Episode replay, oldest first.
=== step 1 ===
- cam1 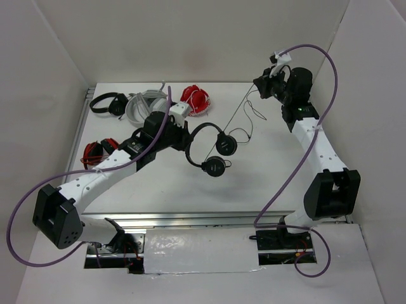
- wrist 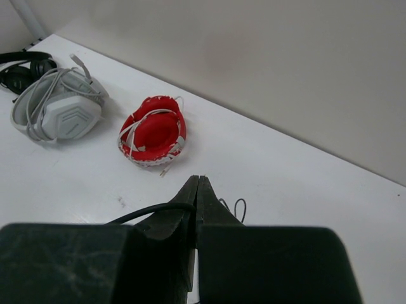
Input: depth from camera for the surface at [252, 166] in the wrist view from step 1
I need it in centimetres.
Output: 51.3 centimeters
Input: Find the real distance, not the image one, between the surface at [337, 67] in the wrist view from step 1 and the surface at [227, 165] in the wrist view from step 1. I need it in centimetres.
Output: 26.2 centimeters
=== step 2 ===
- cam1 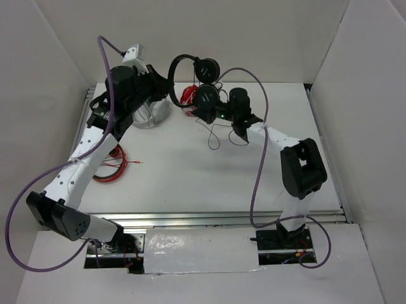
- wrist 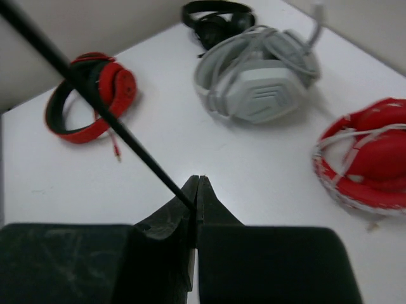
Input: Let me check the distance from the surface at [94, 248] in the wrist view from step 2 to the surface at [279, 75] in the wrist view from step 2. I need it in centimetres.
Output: 33.7 centimeters
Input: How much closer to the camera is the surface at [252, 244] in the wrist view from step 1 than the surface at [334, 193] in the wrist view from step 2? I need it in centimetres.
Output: 29.2 centimeters
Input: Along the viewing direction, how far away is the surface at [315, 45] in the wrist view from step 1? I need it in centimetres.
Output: 37.5 centimeters
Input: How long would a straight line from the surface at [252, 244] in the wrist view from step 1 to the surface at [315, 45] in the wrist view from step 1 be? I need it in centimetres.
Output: 41.3 centimeters
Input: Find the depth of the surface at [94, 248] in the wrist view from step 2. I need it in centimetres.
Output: 3.2 centimeters
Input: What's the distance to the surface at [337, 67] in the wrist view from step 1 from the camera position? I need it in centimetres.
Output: 38.1 centimeters
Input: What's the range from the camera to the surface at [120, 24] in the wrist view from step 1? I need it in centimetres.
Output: 57.4 centimeters
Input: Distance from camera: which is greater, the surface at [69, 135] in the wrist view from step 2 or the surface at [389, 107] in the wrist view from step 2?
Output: the surface at [69, 135] in the wrist view from step 2
